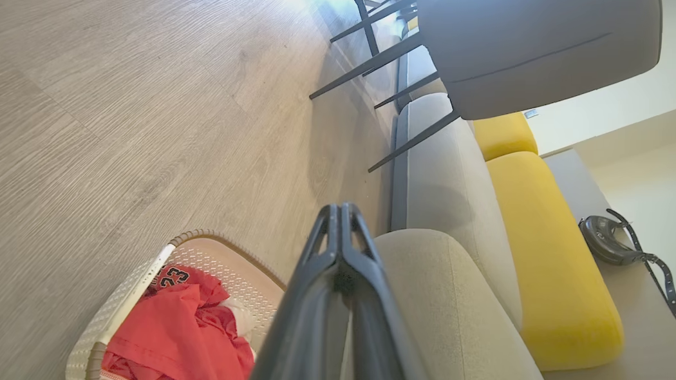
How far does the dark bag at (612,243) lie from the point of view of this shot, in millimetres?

Approx. 1766 millimetres

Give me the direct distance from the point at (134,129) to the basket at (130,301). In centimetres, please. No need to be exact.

Approx. 35 centimetres

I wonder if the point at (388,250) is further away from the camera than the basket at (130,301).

Yes

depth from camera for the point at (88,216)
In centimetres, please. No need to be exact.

Approx. 45 centimetres

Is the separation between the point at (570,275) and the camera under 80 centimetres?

No

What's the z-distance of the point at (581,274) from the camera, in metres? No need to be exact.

Approx. 1.39 metres

